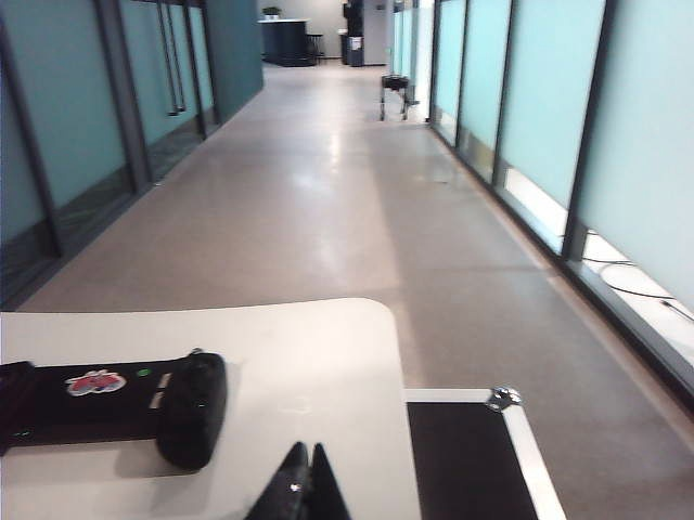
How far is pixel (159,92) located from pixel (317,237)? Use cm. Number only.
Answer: 204.1
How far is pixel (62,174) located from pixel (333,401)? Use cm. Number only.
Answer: 253.3
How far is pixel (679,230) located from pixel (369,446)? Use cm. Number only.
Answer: 149.6
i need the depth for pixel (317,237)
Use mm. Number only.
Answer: 2695
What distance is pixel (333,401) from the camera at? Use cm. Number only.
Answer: 45.2
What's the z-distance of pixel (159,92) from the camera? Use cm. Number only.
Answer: 378.7
